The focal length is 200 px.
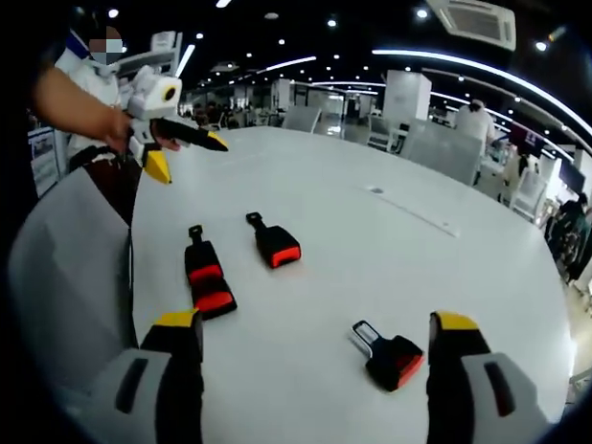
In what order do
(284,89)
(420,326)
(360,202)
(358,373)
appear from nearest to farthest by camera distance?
(358,373), (420,326), (360,202), (284,89)

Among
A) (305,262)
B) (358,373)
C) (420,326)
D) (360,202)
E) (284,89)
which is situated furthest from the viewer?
(284,89)

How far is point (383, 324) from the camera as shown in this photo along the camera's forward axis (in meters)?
0.205

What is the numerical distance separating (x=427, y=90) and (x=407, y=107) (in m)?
0.908

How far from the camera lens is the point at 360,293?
0.817ft

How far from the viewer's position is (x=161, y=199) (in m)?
0.463

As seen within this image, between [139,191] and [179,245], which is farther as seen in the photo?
[139,191]

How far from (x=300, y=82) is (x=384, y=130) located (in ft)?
14.922

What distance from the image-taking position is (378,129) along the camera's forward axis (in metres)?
2.758

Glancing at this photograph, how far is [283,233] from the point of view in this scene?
1.001 ft

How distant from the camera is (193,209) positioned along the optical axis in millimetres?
421

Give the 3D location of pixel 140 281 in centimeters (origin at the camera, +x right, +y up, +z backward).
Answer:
(-24.3, -9.0, -23.4)

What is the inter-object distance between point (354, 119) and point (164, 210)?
634.1cm

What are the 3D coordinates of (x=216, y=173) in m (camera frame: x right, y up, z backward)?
(-0.266, 0.160, -0.621)

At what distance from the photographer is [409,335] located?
0.188 metres

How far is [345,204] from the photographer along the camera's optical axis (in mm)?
464

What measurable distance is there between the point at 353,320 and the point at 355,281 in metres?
0.064

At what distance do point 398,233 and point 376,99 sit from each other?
641.0cm

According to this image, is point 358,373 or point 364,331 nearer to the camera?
point 358,373

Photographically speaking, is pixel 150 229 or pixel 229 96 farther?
pixel 229 96

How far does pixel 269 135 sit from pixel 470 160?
1257 mm

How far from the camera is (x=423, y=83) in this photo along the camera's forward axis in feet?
11.086

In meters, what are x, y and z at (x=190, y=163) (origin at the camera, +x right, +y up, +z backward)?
(-0.447, 0.248, -0.743)
